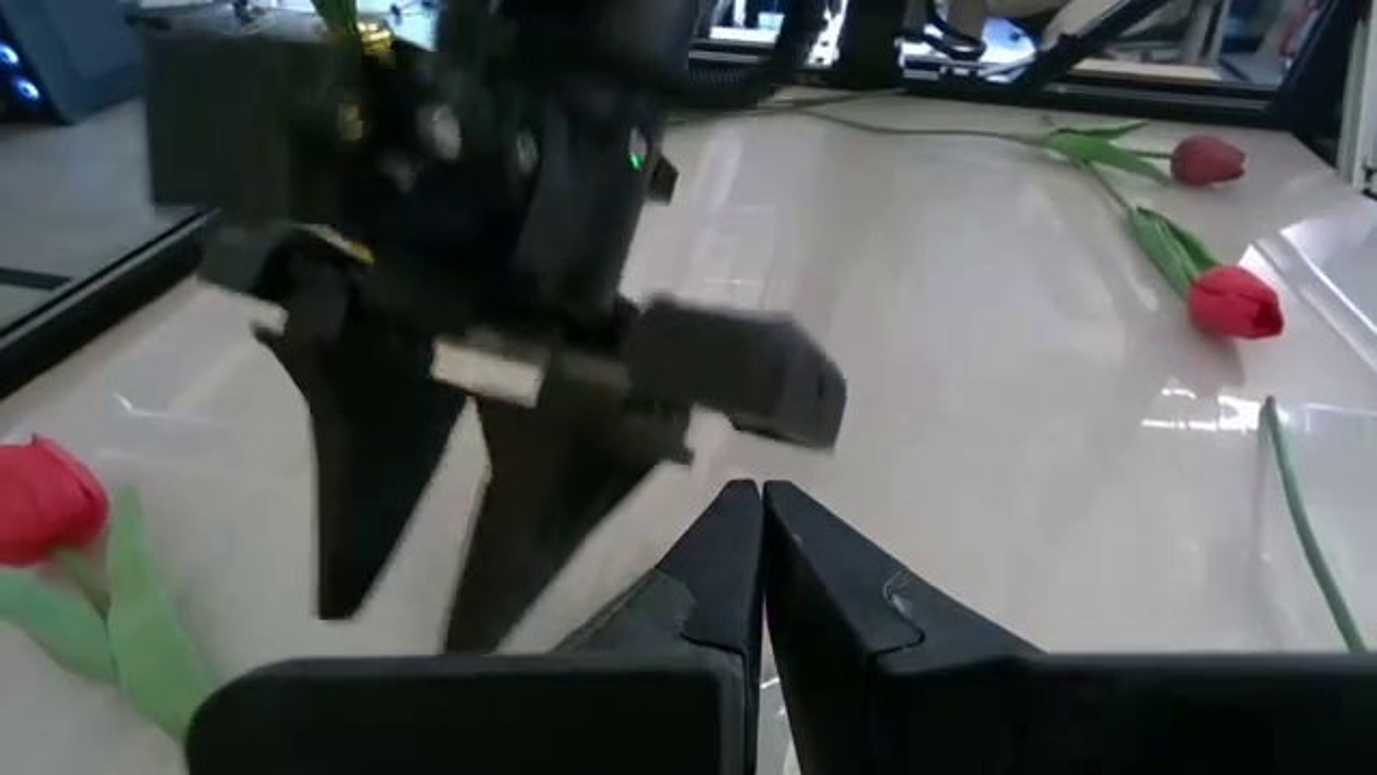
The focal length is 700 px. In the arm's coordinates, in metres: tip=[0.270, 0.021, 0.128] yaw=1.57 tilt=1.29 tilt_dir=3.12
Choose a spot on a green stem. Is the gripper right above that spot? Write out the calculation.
Green stem: at (1330, 593)
Going straight down, the gripper lands: below the image
Error right in the image ≈ 0.225 m
Error up in the image ≈ 0.081 m
Image right, in the arm's axes = (cos(yaw), sin(yaw)) = (cos(1.57), sin(1.57)) = (0.001, 1.000)
Image up, in the arm's axes = (-sin(yaw), cos(yaw)) = (-1.000, 0.001)
Move = error right * image right + error up * image up = 0.225 * (0.001, 1.000) + 0.081 * (-1.000, 0.001) = (-0.081, 0.225) m
Target = tip + move = (0.270, 0.021) + (-0.081, 0.225) = (0.189, 0.246) m
Length of the move = sqrt((-0.081)^2 + 0.225^2) = 0.239 m
Lined up (within 0.02 m)? 0.239 >= 0.02, so no
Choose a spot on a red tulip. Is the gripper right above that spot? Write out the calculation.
Red tulip: at (54, 504)
Going straight down, the gripper lands: below the image
Error right in the image ≈ -0.223 m
Error up in the image ≈ 0.089 m
Image right, in the arm's axes = (cos(yaw), sin(yaw)) = (cos(1.57), sin(1.57)) = (0.001, 1.000)
Image up, in the arm's axes = (-sin(yaw), cos(yaw)) = (-1.000, 0.001)
Move = error right * image right + error up * image up = -0.223 * (0.001, 1.000) + 0.089 * (-1.000, 0.001) = (-0.089, -0.223) m
Target = tip + move = (0.270, 0.021) + (-0.089, -0.223) = (0.181, -0.202) m
Length of the move = sqrt((-0.089)^2 + (-0.223)^2) = 0.240 m
Lined up (within 0.02 m)? 0.240 >= 0.02, so no
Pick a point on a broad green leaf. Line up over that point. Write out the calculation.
Broad green leaf: at (164, 677)
Going straight down, the gripper lands: below the image
Error right in the image ≈ -0.166 m
Error up in the image ≈ 0.040 m
Image right, in the arm's axes = (cos(yaw), sin(yaw)) = (cos(1.57), sin(1.57)) = (0.001, 1.000)
Image up, in the arm's axes = (-sin(yaw), cos(yaw)) = (-1.000, 0.001)
Move = error right * image right + error up * image up = -0.166 * (0.001, 1.000) + 0.040 * (-1.000, 0.001) = (-0.040, -0.166) m
Target = tip + move = (0.270, 0.021) + (-0.040, -0.166) = (0.230, -0.145) m
Length of the move = sqrt((-0.040)^2 + (-0.166)^2) = 0.171 m
Already lined up (within 0.02 m)? 0.171 >= 0.02, so no
